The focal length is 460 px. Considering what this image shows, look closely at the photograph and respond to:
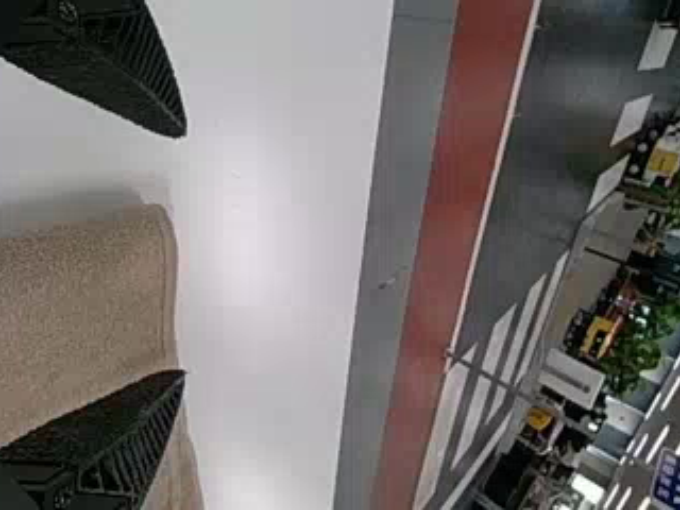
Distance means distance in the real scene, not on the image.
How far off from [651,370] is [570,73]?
342.29 inches

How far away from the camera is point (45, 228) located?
0.925 ft

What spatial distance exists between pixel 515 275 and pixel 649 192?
4.88 meters

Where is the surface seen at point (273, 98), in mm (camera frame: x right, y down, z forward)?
(-53, -125, 370)

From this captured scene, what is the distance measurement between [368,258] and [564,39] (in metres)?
2.27

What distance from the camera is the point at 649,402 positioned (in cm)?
937.9

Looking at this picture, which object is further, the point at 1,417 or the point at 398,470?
the point at 398,470

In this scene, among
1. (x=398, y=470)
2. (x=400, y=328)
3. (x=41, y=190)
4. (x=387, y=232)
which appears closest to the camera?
(x=41, y=190)

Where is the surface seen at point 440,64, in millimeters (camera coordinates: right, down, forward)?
(453, -852, 2029)

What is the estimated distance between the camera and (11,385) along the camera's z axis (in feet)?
0.92

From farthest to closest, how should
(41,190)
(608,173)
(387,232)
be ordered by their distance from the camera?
(608,173) → (387,232) → (41,190)

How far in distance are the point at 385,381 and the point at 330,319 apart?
2.55 meters

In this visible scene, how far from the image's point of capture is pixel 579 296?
26.015 ft

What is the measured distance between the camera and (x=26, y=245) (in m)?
0.27

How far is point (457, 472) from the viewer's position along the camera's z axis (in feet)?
18.89

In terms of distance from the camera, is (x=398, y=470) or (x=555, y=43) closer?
(x=555, y=43)

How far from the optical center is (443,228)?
2.72m

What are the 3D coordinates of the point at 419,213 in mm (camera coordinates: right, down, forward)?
(422, -218, 2411)

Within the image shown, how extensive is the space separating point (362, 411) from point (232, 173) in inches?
106.53

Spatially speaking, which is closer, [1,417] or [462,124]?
[1,417]

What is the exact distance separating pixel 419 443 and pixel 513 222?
2117mm

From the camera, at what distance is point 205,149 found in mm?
343

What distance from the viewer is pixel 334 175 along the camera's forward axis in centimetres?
46.0
